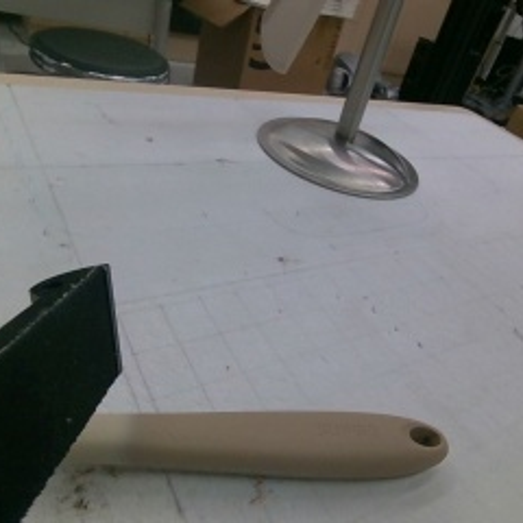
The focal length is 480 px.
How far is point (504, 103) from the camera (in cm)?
330.1
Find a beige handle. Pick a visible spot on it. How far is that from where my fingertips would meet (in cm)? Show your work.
Where the fingertips would meet: pixel (332, 292), depth: about 11.4 cm
Beige handle: pixel (319, 445), depth: about 16.6 cm
Forward = object depth - fingertip depth = 16.6 - 11.4 = 5.2 cm
Right of the fingertips: about 0.0 cm
Down from the fingertips: about 5.7 cm
Distance = sqrt(forward^2 + right^2 + down^2) = sqrt(5.2^2 + 0.0^2 + 5.7^2) = 7.7 cm
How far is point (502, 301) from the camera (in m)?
0.303
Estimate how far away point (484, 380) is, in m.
0.240
